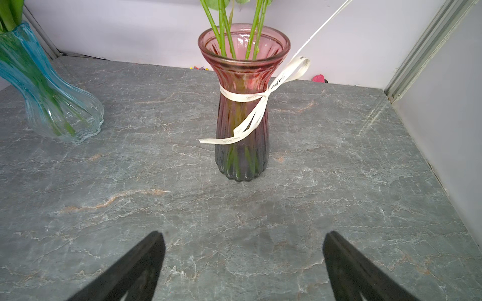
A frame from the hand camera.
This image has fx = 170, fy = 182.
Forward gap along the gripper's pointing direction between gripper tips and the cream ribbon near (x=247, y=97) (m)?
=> 0.14 m
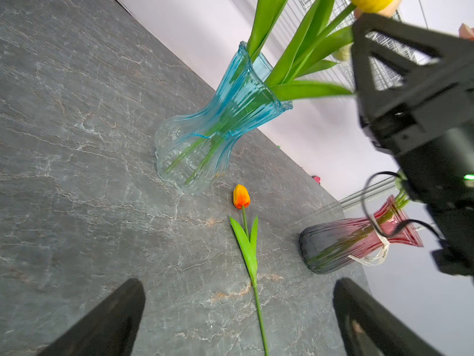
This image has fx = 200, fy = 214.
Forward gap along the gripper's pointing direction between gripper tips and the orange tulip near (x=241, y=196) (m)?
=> 0.26 m
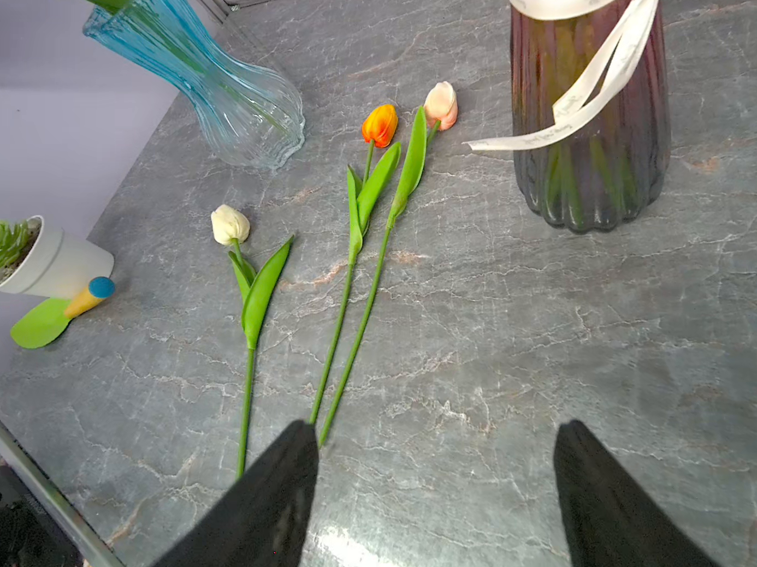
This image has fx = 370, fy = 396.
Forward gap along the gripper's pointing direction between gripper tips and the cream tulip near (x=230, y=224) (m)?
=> 0.30 m
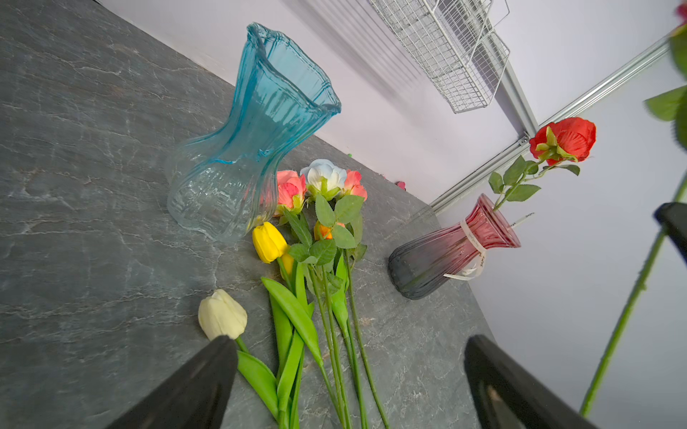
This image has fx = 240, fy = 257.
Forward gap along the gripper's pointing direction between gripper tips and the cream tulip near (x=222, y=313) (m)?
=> 0.09 m
